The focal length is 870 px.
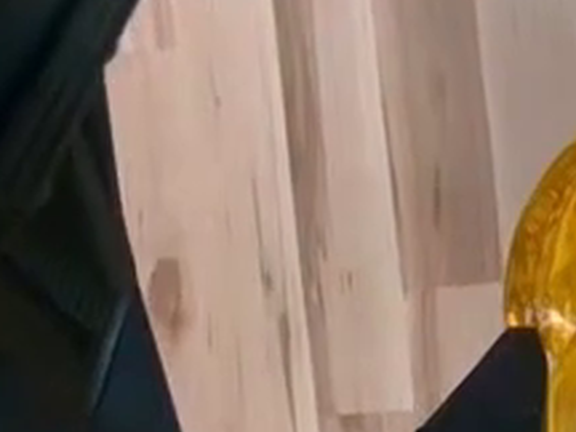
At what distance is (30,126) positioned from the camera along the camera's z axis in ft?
0.26

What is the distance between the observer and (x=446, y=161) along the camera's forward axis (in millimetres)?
349

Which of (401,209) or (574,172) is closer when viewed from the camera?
(574,172)

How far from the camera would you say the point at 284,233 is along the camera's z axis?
38.2cm

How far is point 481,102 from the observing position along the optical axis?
0.34 meters

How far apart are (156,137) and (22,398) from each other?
0.32 m

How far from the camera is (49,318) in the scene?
0.344ft

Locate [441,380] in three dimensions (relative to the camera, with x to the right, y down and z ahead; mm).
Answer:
(63, 67, 352)

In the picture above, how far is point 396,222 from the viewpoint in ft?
1.18

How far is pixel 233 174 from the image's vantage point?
393mm

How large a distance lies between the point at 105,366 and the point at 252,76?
0.944 ft

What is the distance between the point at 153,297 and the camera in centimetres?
41.1

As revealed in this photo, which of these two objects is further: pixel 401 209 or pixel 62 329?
pixel 401 209

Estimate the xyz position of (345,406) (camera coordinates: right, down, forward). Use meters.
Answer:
(0.025, 0.080, 0.371)

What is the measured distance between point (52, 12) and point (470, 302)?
281mm

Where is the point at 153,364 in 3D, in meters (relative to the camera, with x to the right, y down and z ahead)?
(-0.017, 0.020, 0.124)

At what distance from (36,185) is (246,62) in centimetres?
31.8

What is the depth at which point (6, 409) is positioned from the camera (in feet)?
0.32

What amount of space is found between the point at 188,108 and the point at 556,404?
0.32 metres

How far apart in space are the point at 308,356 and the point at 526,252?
27.1 centimetres
